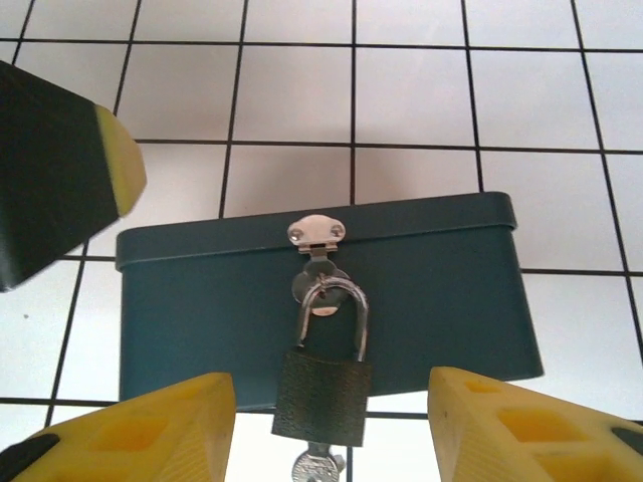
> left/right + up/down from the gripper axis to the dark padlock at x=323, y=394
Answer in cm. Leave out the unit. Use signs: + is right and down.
-0.2, 3.1
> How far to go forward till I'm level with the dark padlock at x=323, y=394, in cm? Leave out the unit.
2.8
